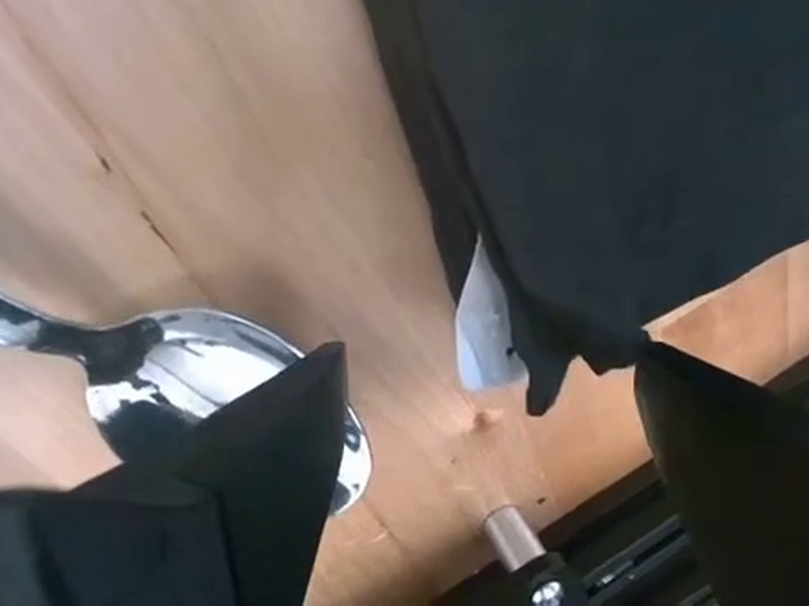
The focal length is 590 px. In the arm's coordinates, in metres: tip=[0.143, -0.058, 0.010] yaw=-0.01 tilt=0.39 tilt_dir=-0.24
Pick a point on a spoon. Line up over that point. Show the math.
Spoon: at (196, 380)
Where the gripper would land: (433, 315)
Error right in the picture ≈ -0.050 m
Error up in the picture ≈ 0.001 m
Picture right, in the arm's axes = (cos(yaw), sin(yaw)) = (cos(-0.01), sin(-0.01)) = (1.000, -0.010)
Picture up, in the arm's axes = (-sin(yaw), cos(yaw)) = (0.010, 1.000)
Move = error right * picture right + error up * picture up = -0.050 * (1.000, -0.010) + 0.001 * (0.010, 1.000) = (-0.050, 0.002) m
Target = tip + move = (0.143, -0.058) + (-0.050, 0.002) = (0.093, -0.056) m
Length of the move = sqrt((-0.050)^2 + 0.002^2) = 0.050 m
Lined up before moving (within 0.02 m)? 0.050 >= 0.02, so no
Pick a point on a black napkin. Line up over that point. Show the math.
Black napkin: at (668, 136)
Where the gripper would land: (433, 315)
Error right in the picture ≈ 0.052 m
Error up in the picture ≈ 0.038 m
Picture right, in the arm's axes = (cos(yaw), sin(yaw)) = (cos(-0.01), sin(-0.01)) = (1.000, -0.010)
Picture up, in the arm's axes = (-sin(yaw), cos(yaw)) = (0.010, 1.000)
Move = error right * picture right + error up * picture up = 0.052 * (1.000, -0.010) + 0.038 * (0.010, 1.000) = (0.052, 0.037) m
Target = tip + move = (0.143, -0.058) + (0.052, 0.037) = (0.195, -0.021) m
Length of the move = sqrt(0.052^2 + 0.037^2) = 0.064 m
Lined up before moving (within 0.02 m)? 0.064 >= 0.02, so no
